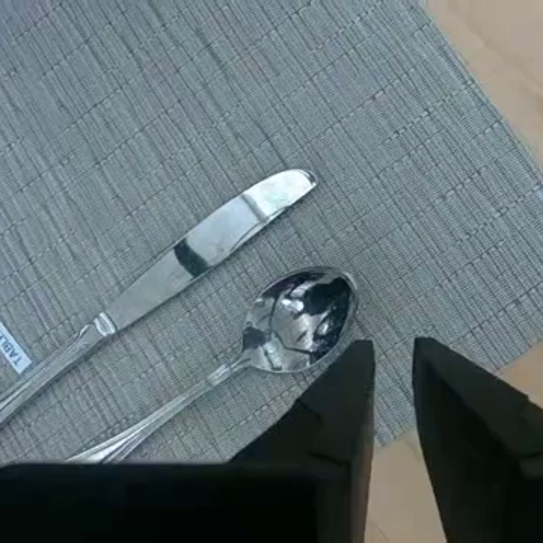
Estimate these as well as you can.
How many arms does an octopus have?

An octopus has eight arms.

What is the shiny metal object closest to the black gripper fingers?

It is a spoon.

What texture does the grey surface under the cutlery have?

Woven, with fine lines

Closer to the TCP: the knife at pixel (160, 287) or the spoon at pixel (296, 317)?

Closer one's the spoon.

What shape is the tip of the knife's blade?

The tip of the blade is rounded.

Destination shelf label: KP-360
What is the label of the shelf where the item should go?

The shelf label is KP-360.

